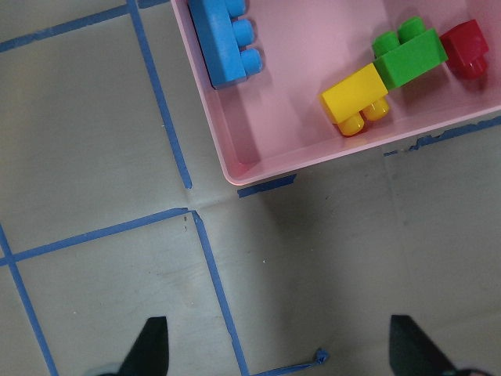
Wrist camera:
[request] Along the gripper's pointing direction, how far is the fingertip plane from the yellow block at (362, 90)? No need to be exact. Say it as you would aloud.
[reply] Twenty-five centimetres
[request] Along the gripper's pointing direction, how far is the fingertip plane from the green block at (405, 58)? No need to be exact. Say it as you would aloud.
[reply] Twenty-five centimetres
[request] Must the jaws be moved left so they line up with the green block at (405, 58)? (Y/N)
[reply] N
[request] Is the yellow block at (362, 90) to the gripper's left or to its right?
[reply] Right
